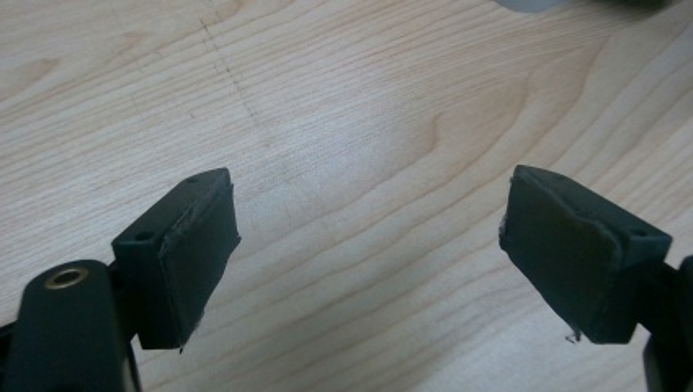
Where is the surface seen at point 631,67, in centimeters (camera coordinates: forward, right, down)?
(17.4, 14.1, -6.4)

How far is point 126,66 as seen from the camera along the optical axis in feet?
0.494

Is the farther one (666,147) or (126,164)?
(666,147)

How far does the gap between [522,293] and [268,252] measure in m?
0.094

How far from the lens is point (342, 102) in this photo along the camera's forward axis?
0.153 m

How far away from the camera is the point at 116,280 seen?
0.071 m

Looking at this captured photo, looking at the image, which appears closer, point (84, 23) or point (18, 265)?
point (18, 265)

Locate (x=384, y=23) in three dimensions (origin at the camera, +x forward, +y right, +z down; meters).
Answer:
(0.171, 0.018, -0.084)

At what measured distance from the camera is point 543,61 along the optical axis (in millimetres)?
171

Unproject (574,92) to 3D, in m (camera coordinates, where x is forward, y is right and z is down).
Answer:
(0.165, 0.107, -0.049)

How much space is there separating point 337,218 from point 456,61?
9.6cm

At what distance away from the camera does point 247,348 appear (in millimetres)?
116

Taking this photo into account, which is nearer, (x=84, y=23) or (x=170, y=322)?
(x=170, y=322)

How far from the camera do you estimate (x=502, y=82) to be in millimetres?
164

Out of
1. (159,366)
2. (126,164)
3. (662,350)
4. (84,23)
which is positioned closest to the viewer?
(662,350)

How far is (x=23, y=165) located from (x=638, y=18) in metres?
0.292

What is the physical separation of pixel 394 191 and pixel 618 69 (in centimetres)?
13.4

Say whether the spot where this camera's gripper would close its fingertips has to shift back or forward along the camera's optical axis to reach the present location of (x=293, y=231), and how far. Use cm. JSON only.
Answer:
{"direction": "forward", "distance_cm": 2.3}

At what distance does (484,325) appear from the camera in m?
0.124

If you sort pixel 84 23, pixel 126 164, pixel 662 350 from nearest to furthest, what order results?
pixel 662 350 < pixel 126 164 < pixel 84 23

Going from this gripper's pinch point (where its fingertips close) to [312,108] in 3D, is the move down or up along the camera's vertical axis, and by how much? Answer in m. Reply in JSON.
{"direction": "up", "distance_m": 0.033}

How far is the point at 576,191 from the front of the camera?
0.273ft

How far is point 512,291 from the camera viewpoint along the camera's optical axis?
129 mm

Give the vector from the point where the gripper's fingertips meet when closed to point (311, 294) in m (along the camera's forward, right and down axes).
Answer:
(0.016, -0.017, 0.039)

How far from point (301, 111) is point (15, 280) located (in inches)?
4.55

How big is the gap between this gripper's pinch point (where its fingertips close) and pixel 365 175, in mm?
34

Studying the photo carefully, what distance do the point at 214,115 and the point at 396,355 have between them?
0.378 feet
